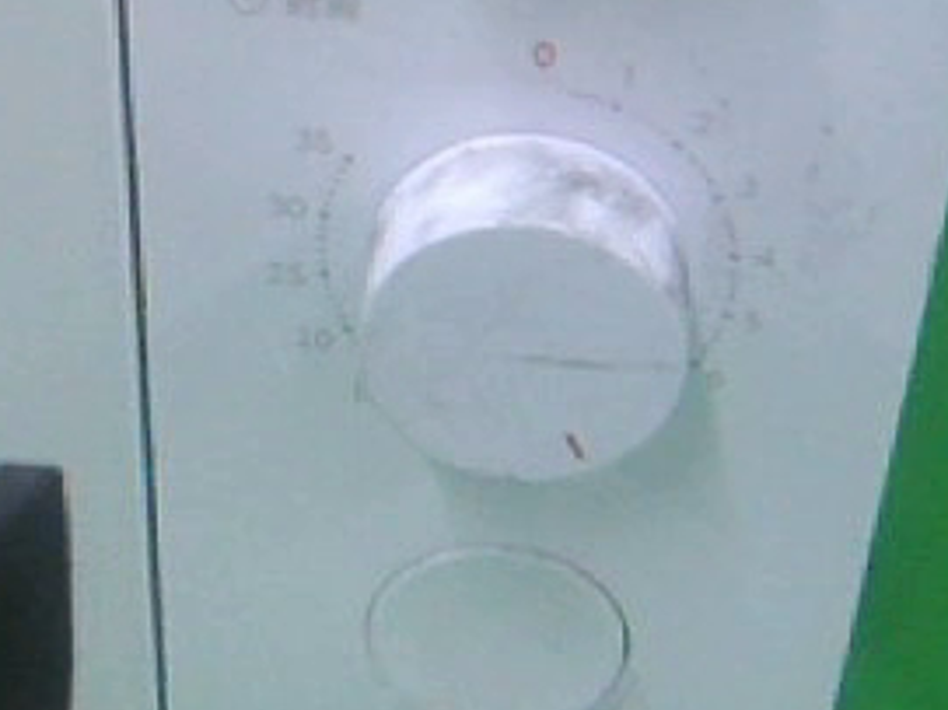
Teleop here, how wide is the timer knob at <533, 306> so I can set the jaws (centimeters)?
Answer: 3.5 centimeters
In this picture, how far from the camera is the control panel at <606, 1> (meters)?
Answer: 0.186 meters
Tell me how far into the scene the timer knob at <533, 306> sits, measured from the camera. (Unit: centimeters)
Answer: 18.8 centimeters
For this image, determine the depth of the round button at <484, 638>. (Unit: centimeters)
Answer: 23.8 centimeters
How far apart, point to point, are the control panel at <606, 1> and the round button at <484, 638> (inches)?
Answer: 3.9 inches
